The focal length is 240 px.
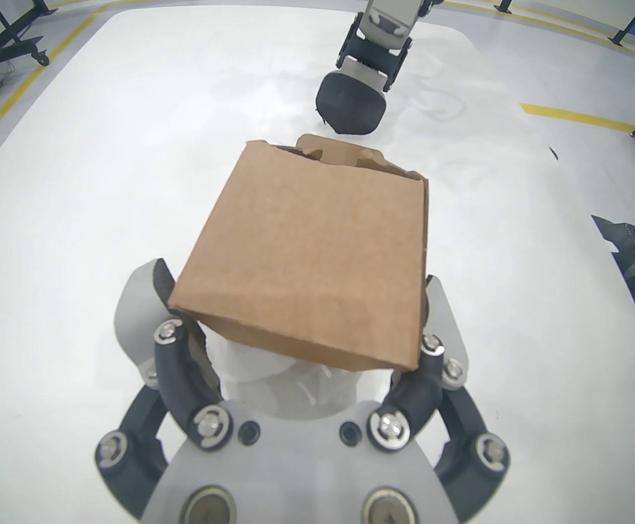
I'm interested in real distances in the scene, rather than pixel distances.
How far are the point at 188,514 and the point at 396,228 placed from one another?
9.7 centimetres

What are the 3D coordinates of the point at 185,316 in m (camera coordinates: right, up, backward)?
(-0.041, -0.017, -0.081)

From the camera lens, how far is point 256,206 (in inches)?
3.59

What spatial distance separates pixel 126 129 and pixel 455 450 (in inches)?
12.78

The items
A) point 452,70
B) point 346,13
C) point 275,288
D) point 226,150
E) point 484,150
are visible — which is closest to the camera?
point 275,288

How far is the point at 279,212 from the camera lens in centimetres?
9.0

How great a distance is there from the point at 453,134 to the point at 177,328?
0.308 m

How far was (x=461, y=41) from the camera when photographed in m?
0.354

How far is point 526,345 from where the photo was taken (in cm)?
15.2

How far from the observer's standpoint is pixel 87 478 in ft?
0.356

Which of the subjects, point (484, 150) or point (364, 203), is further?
point (484, 150)

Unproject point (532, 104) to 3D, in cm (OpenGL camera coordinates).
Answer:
(136.1, 96.1, -127.6)

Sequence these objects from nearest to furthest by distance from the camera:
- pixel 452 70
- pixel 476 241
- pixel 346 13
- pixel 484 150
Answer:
pixel 476 241 → pixel 484 150 → pixel 452 70 → pixel 346 13

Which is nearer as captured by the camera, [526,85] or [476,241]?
[476,241]

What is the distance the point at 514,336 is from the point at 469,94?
304mm

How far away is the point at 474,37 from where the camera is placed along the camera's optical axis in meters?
1.604

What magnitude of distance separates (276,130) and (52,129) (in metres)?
0.230

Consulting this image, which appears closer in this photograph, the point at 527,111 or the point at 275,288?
the point at 275,288

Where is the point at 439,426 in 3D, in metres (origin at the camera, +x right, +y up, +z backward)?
(0.077, -0.091, -0.129)

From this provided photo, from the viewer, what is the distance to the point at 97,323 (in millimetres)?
143

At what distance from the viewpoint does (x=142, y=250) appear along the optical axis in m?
0.166

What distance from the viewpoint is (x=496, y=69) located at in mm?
1414

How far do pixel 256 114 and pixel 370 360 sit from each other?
0.836 feet
